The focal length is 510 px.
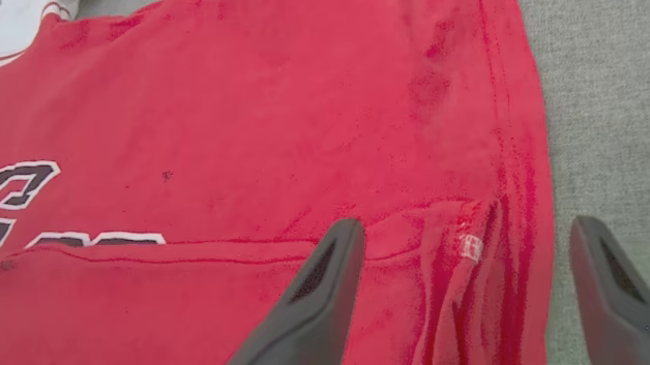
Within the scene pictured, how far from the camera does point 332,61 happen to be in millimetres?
228

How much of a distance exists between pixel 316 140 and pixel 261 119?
3.2 cm

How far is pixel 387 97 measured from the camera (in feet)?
0.667

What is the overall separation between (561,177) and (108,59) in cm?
24.4

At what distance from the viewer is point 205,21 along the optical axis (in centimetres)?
28.0

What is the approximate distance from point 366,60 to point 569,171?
0.098 m

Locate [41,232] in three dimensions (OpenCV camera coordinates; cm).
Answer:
(-12.1, 2.1, 25.9)

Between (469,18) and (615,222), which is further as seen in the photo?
(469,18)

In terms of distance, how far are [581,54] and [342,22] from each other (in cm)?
10.7

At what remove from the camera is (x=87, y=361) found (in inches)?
8.48

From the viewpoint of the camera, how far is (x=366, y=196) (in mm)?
189

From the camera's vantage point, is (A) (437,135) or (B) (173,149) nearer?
(A) (437,135)

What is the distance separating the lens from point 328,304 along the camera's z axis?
8.6 centimetres

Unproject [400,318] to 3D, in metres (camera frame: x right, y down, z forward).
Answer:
(0.023, 0.042, 0.161)

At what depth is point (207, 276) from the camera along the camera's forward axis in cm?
20.6

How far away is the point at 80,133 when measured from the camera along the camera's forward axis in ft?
0.932

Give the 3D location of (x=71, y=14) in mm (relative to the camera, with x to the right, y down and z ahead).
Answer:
(-162, -111, 372)

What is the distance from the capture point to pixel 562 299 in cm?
14.6

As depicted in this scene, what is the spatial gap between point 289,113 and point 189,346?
9.6 centimetres

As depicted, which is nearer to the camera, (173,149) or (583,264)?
(583,264)

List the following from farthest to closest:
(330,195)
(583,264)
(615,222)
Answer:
(330,195)
(615,222)
(583,264)

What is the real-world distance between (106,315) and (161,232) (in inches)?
1.39

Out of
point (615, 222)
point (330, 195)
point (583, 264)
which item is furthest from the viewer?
point (330, 195)
